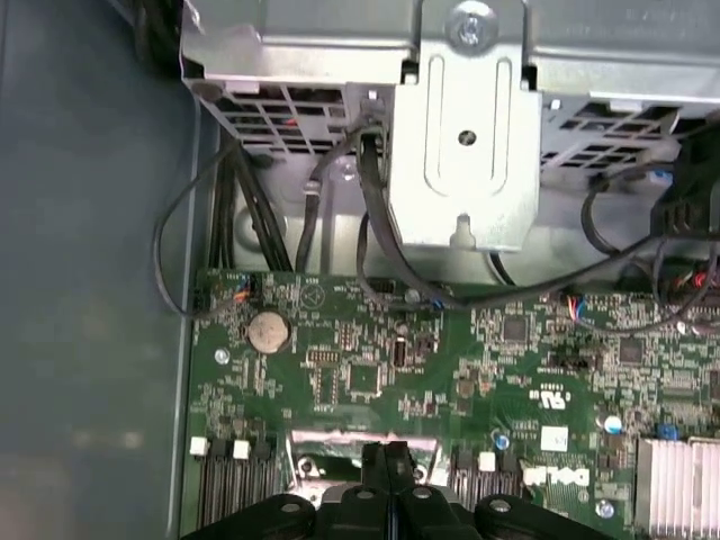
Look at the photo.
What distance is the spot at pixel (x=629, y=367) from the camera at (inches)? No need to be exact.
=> 9
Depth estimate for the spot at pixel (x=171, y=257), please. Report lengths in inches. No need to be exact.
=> 8
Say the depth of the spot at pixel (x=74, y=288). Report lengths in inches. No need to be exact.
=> 5
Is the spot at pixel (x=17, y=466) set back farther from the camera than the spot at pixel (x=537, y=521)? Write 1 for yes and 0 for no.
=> 1
